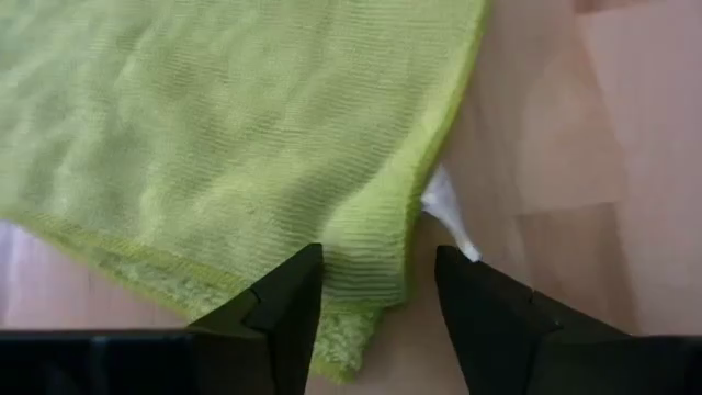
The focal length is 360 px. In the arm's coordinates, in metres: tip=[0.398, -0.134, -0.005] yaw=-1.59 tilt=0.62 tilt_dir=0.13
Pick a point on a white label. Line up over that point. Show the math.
White label: pixel (446, 209)
Going straight down, the gripper lands at: (386, 262)
Gap right in the picture ≈ 0.020 m
Gap up in the picture ≈ 0.016 m
Picture right, in the arm's axes = (cos(yaw), sin(yaw)) = (cos(-1.59), sin(-1.59)) = (-0.019, -1.000)
Picture up, in the arm's axes = (-sin(yaw), cos(yaw)) = (1.000, -0.019)
Move = gap right × picture right + gap up × picture up = 0.020 × (-0.019, -1.000) + 0.016 × (1.000, -0.019) = (0.016, -0.020) m
Target = tip + move = (0.398, -0.134) + (0.016, -0.020) = (0.414, -0.154) m
Distance to move = √(0.016² + (-0.020)²) = 0.026 m
Lined up already (within 0.02 m)? 0.026 ≥ 0.02, so no
